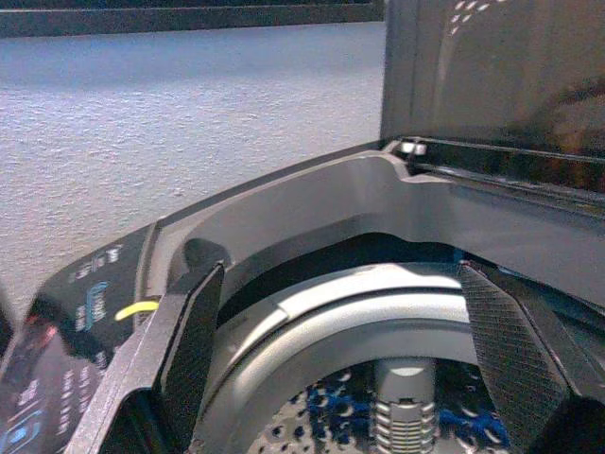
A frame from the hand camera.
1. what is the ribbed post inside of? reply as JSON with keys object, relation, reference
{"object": "ribbed post", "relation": "inside", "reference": "washing machine drum"}
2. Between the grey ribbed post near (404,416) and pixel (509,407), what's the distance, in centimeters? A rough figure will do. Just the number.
47
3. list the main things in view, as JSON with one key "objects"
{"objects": ["washing machine", "metal drum", "grey ribbed post", "open lid", "control panel", "white wall", "gripper fingers"]}
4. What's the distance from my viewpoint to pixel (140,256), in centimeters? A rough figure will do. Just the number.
29
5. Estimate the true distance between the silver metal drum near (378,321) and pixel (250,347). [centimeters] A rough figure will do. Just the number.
15
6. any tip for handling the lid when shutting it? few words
Lower it gently, don't let it slam.
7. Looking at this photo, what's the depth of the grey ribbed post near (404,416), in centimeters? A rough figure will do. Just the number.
49
